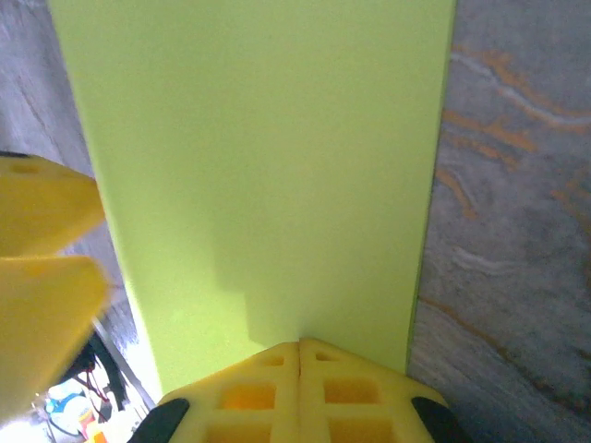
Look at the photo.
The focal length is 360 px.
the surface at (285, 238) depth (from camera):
8.1 cm.
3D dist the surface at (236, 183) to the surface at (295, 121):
2.5 cm.
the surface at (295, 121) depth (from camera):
6.8 cm.
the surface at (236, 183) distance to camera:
8.7 cm.
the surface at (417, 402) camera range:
6.1 cm.
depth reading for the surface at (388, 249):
6.4 cm.
